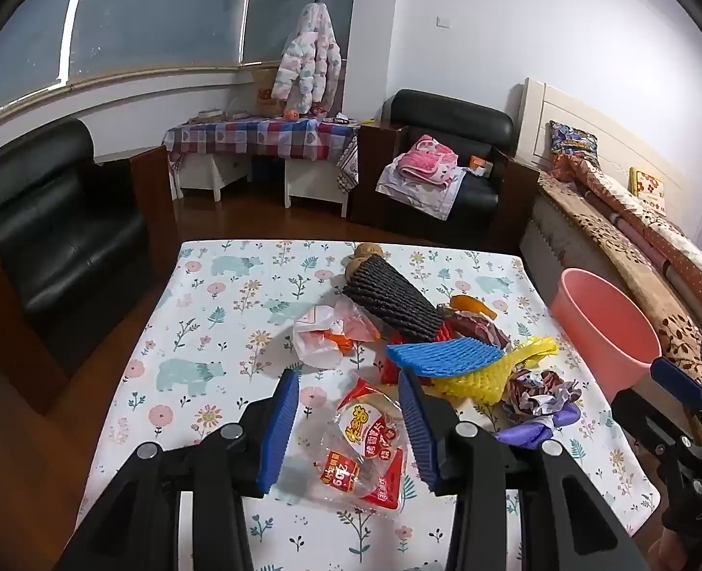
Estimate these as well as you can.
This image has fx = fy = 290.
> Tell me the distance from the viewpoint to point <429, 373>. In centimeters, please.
about 19.4 cm
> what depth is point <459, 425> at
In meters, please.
about 0.074 m
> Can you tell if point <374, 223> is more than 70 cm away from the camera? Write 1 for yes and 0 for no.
1
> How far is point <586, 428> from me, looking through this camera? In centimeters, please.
about 19.8 cm
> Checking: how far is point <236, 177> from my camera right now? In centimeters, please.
about 187.2 cm
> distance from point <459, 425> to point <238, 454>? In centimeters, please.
about 6.3 cm
